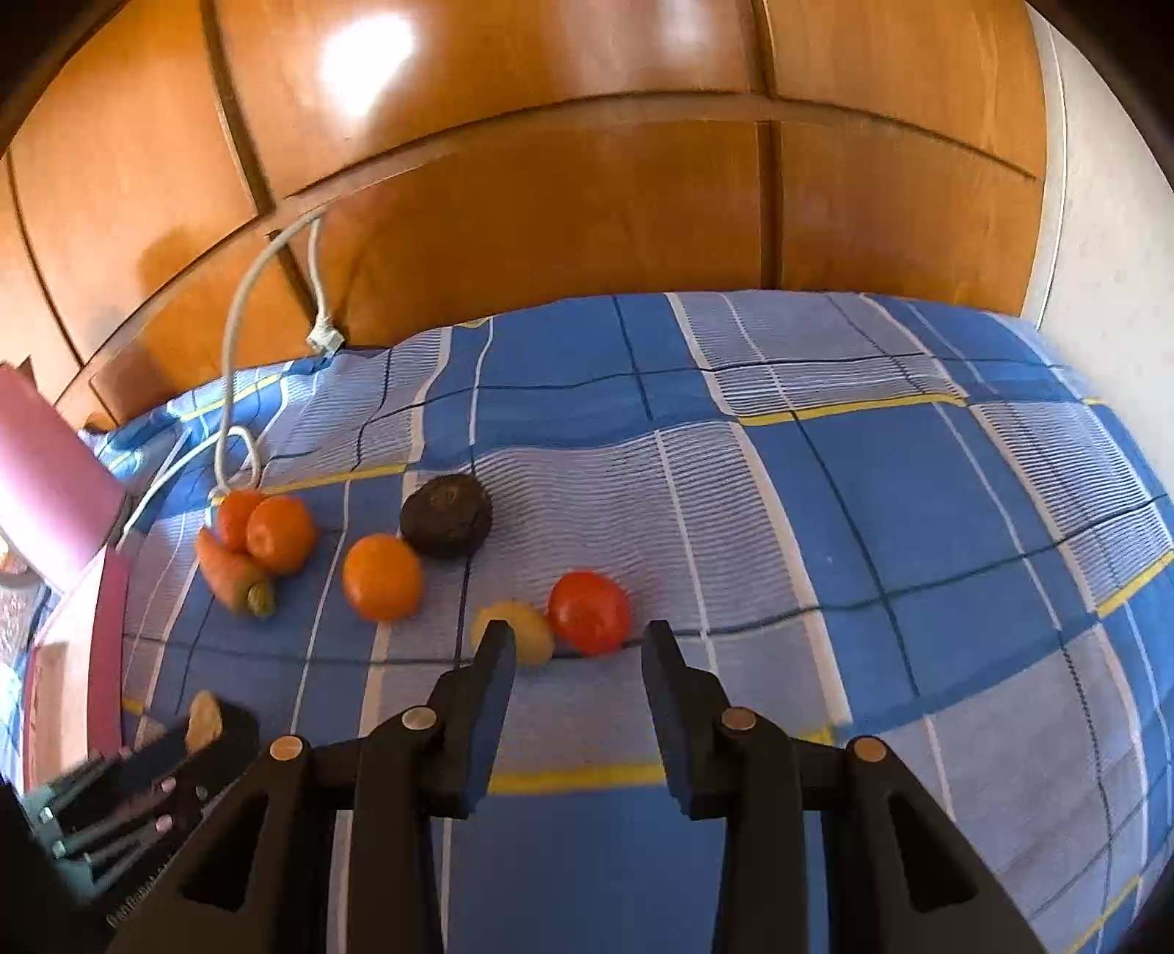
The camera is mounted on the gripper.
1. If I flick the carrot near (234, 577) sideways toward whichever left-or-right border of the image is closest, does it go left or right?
Left
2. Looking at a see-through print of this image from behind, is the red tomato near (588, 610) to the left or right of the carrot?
Left
